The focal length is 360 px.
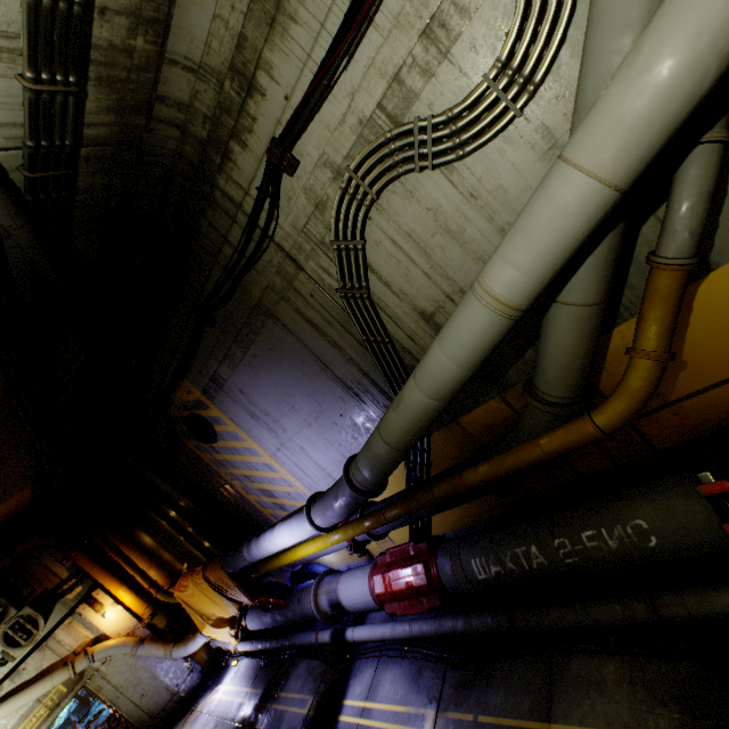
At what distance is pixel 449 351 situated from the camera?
3203 mm

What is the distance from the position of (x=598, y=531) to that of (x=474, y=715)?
2459 mm

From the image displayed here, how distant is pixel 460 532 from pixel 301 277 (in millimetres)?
4868

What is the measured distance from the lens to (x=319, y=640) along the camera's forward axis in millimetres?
6891

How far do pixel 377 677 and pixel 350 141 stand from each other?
7.21 meters

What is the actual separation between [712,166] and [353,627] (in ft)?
24.5

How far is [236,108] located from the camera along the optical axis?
13.5 ft

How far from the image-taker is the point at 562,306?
3.11 metres

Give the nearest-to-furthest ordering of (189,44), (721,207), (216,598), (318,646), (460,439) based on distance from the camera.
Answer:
1. (721,207)
2. (189,44)
3. (460,439)
4. (318,646)
5. (216,598)

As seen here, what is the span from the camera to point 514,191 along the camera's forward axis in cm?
344

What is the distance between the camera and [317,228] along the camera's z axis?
4457 millimetres

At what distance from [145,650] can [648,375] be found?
1354 cm

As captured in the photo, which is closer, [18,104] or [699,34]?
[699,34]

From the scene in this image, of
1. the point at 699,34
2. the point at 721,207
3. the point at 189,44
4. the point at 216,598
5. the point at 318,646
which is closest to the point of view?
the point at 699,34

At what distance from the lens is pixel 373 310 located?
15.2ft

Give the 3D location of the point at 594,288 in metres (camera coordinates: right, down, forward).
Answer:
(1.85, -0.61, 2.94)

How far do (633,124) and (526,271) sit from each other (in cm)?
95

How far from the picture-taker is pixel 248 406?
22.6 ft

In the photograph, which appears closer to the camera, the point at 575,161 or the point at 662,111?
the point at 662,111

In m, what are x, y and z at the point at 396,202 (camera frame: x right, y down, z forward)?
(0.35, -1.75, 3.92)

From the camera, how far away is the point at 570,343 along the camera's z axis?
10.5ft

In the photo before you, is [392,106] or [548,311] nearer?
[548,311]

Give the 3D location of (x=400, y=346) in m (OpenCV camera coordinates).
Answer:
(0.48, -0.23, 4.84)
